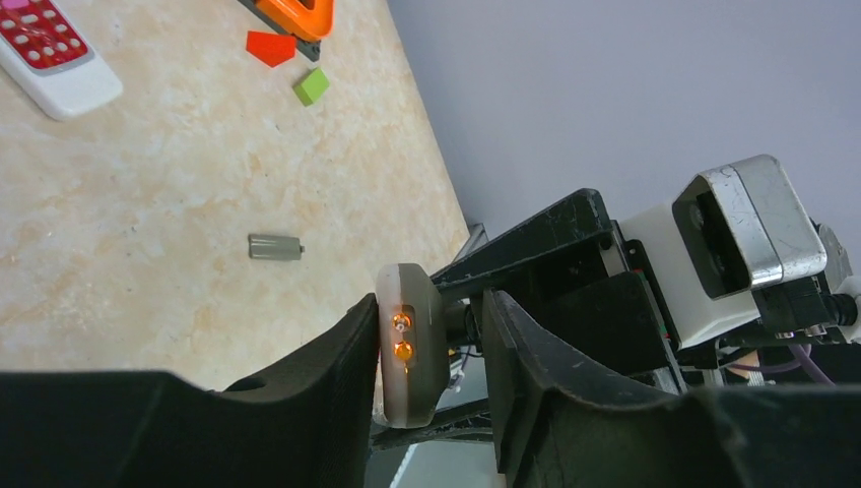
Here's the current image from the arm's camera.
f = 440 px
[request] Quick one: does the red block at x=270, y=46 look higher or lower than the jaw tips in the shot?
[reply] higher
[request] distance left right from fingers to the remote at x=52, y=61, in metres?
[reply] 0.252 m to the left
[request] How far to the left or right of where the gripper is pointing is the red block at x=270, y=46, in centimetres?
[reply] 17.6 cm to the left
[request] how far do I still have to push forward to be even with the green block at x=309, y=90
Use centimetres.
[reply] about 38.0 cm
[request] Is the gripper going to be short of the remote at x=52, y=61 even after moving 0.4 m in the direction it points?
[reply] no
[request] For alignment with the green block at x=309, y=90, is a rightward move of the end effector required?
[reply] no
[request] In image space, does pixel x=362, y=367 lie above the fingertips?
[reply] no
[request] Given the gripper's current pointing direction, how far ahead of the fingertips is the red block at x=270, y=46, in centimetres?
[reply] about 37.2 cm
